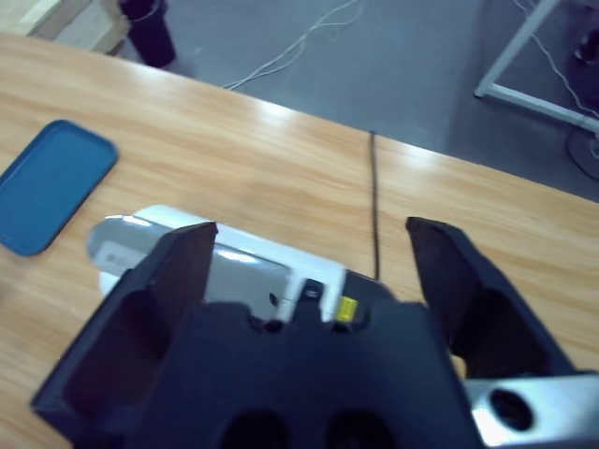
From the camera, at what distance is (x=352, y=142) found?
532 mm

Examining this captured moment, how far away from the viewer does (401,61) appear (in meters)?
1.601

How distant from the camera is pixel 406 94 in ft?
4.996

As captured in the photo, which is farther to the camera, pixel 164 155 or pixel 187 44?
pixel 187 44

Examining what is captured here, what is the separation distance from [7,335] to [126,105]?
451 mm

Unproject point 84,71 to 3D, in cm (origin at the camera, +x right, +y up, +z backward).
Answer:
(-47.2, 35.3, -57.4)

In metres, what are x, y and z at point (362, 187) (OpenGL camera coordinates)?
(0.100, 0.091, -0.502)

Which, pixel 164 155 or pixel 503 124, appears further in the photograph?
pixel 503 124

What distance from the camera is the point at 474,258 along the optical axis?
8.2 centimetres

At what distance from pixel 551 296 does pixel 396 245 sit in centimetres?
26.3

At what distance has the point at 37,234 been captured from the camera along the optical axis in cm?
46.0

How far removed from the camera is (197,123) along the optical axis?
538 millimetres

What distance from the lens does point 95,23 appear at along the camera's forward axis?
42.01 inches

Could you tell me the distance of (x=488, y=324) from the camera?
7.7 cm

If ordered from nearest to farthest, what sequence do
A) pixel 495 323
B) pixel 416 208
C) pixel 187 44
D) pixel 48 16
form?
pixel 495 323
pixel 416 208
pixel 48 16
pixel 187 44

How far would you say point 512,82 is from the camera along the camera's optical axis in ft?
5.104

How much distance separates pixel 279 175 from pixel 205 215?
0.148 metres

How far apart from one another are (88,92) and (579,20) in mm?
2896

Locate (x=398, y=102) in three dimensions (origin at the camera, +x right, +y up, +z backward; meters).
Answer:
(0.492, 0.737, -1.507)

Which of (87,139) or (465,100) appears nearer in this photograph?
(87,139)

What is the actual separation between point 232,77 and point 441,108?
1.156 meters

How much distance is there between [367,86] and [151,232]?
1624 millimetres

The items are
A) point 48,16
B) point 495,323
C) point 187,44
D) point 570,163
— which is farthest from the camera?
point 187,44
